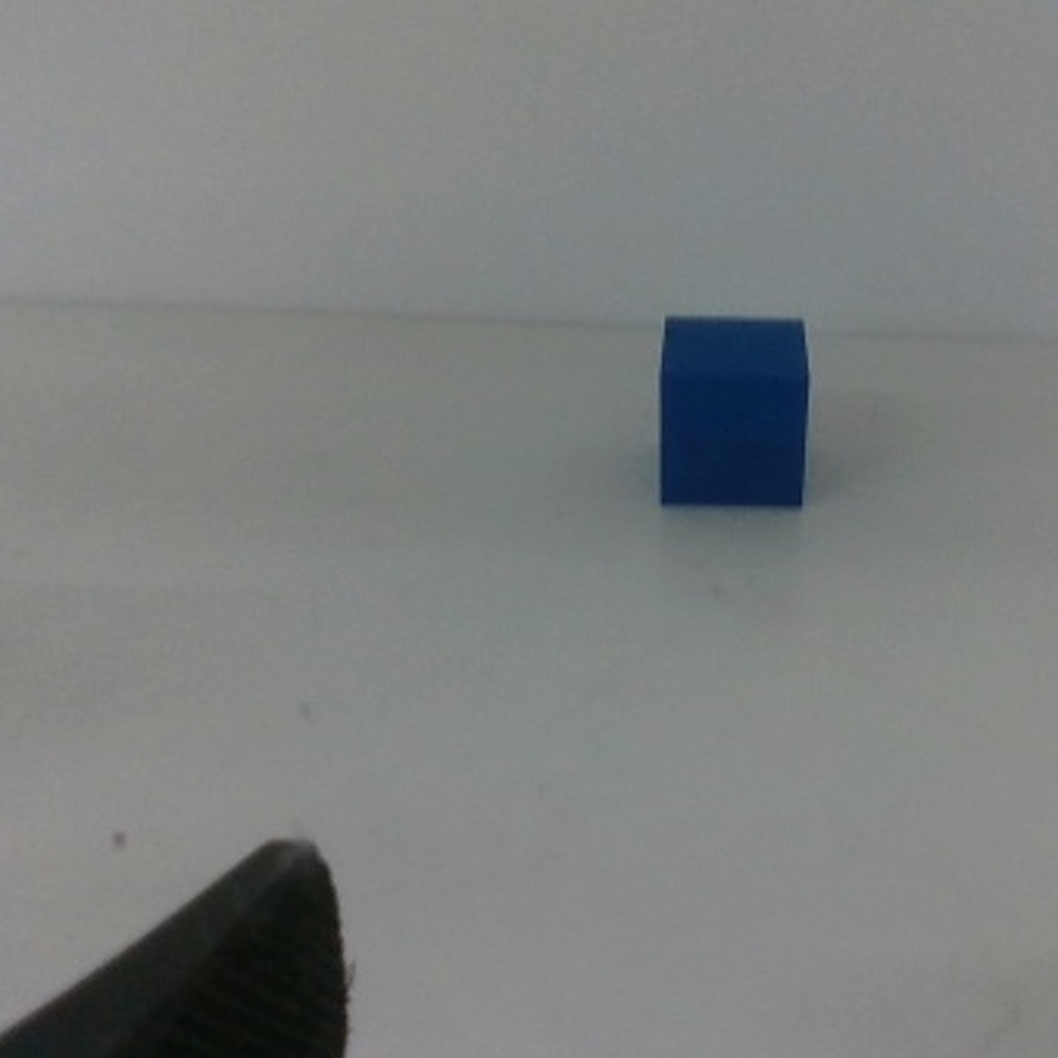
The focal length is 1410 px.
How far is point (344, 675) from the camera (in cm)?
40.9
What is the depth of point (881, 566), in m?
0.47
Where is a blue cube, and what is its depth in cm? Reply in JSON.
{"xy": [738, 360], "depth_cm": 47.7}
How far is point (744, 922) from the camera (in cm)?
32.7
